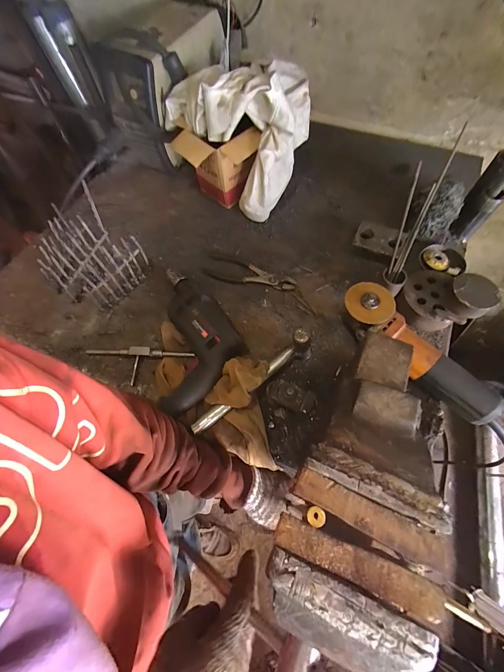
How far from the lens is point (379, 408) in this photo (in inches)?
11.60

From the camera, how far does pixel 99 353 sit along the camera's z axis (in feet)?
1.676

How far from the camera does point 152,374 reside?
0.508 meters

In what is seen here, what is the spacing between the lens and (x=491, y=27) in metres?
0.537

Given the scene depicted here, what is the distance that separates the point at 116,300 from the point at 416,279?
0.585 meters

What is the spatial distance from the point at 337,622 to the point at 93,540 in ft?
0.769

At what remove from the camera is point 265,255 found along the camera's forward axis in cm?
62.3

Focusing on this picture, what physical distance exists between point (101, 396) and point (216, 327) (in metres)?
0.219

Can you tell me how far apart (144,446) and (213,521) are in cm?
93.6

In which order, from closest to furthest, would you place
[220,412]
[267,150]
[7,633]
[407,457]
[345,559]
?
[7,633]
[345,559]
[407,457]
[220,412]
[267,150]

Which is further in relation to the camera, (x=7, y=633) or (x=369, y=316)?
(x=369, y=316)

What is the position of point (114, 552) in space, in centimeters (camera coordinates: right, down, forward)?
(-15.5, 24.4, 31.6)

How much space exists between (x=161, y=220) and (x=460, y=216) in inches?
25.32

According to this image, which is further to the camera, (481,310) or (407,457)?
(481,310)

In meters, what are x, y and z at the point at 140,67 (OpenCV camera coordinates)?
(-0.195, -0.471, 0.491)

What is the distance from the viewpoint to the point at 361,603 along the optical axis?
0.205 metres

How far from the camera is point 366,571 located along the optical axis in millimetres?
217

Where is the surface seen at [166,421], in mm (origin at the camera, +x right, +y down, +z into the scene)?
(-119, 119, 391)

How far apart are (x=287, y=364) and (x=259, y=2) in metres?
0.776

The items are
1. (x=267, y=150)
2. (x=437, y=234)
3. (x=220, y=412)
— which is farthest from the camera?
(x=437, y=234)

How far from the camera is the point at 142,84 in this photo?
520 mm

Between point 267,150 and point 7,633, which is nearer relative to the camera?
point 7,633

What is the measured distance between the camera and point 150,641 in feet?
1.125
